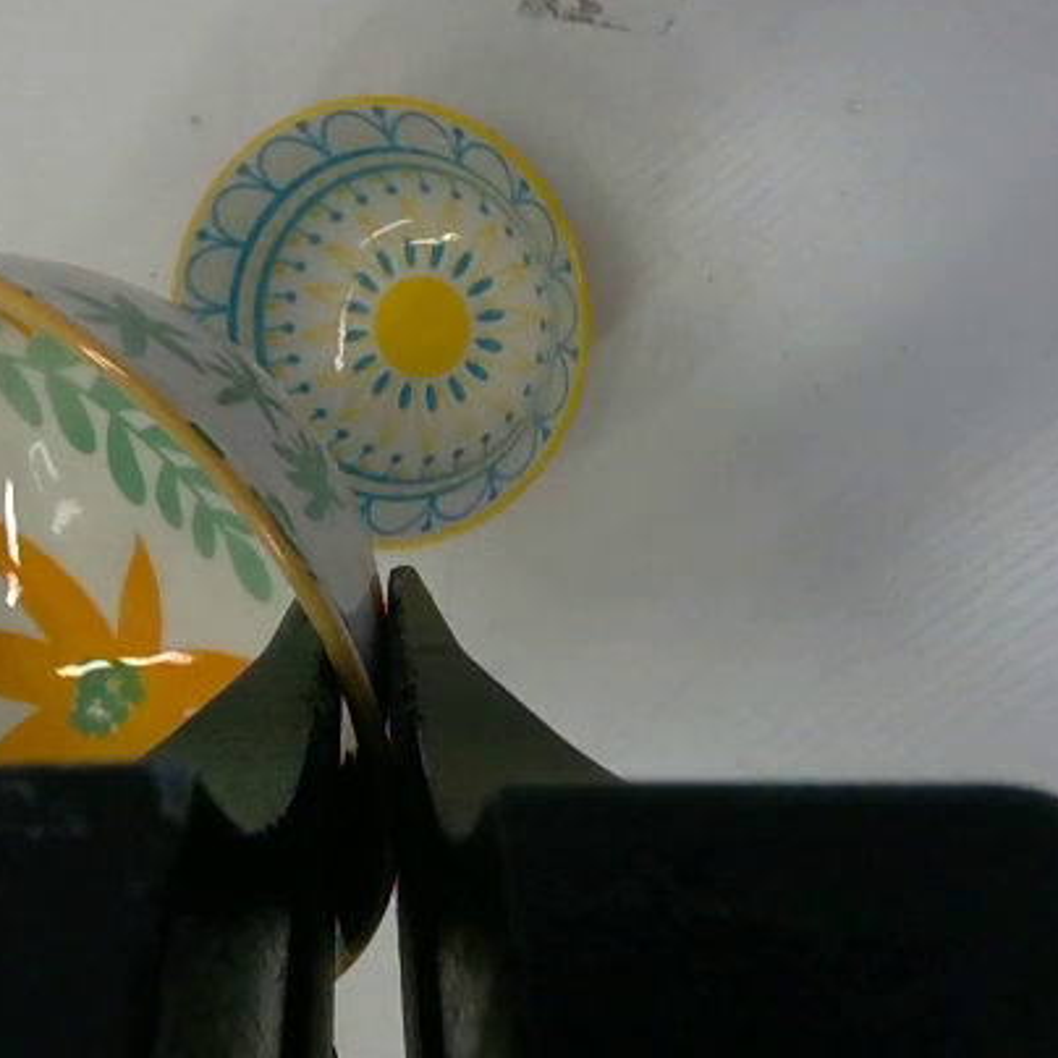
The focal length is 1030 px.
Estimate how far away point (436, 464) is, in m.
0.308
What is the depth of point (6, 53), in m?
0.372
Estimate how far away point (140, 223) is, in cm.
36.0
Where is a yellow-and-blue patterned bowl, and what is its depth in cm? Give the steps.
Position in the image: (378, 247)
Edge pixels: (268, 130), (547, 464)
Span in pixels = √((547 - 268)² + (464 - 130)²) = 435 px
Actual span ≈ 11.8 cm
Depth = focal length × actual span / span in pixels = 1030 × 11.8 / 435 = 27.9 cm
